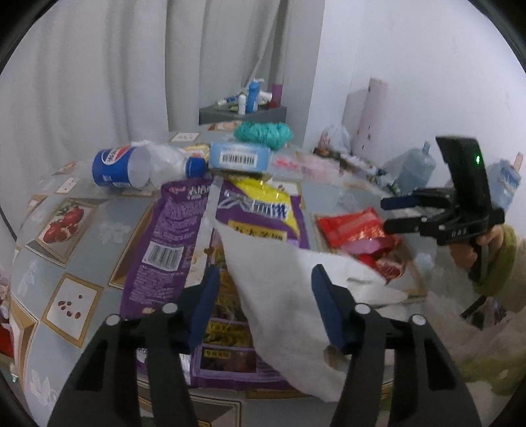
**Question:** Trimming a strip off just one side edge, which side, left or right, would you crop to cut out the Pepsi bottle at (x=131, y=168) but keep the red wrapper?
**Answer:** Left

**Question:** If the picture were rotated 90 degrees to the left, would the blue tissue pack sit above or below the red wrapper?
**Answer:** Below

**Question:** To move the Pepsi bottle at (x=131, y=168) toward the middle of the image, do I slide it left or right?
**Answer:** Right

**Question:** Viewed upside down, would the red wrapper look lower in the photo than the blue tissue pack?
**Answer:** No

